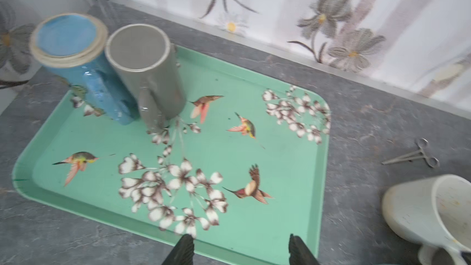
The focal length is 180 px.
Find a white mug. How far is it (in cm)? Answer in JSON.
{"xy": [434, 217], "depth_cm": 23.6}
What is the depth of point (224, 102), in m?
0.351
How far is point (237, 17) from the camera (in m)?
0.416
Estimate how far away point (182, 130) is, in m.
0.319
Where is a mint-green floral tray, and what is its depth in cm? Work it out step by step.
Position in the image: (224, 180)
Edges: (57, 107), (323, 194)
Size in the image = sqrt((323 - 57)^2 + (194 - 107)^2) = 280 px
Real size: about 44.7 cm
Depth = focal length * real size / size in the image = 180 * 44.7 / 280 = 28.7 cm
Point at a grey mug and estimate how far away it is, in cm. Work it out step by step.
Position in the image: (140, 51)
Edges: (126, 87), (176, 59)
Size in the image = sqrt((176 - 126)^2 + (87 - 59)^2) = 57 px
Real size: about 7.2 cm
Depth = focal length * real size / size in the image = 180 * 7.2 / 57 = 22.7 cm
